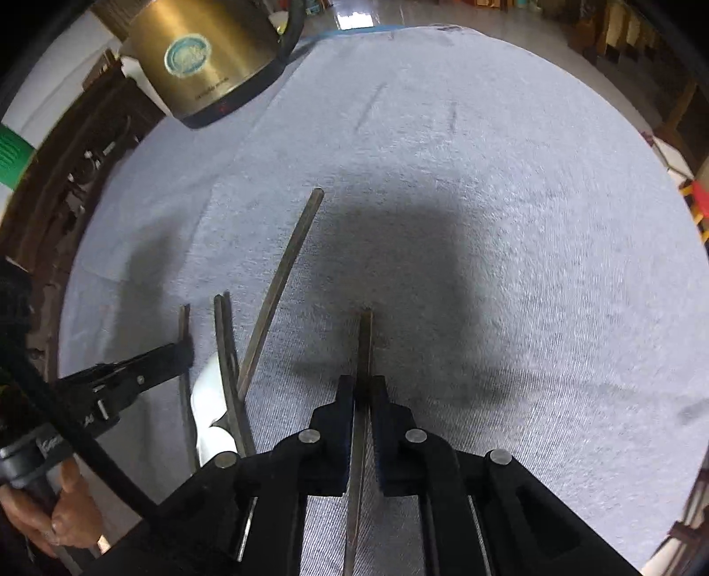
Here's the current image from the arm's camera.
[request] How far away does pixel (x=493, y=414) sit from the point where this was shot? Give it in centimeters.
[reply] Roughly 10.8 cm
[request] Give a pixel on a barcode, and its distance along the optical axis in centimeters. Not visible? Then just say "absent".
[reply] absent
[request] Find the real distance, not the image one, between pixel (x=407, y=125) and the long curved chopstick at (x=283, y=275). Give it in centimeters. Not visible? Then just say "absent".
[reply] Roughly 13.3 cm
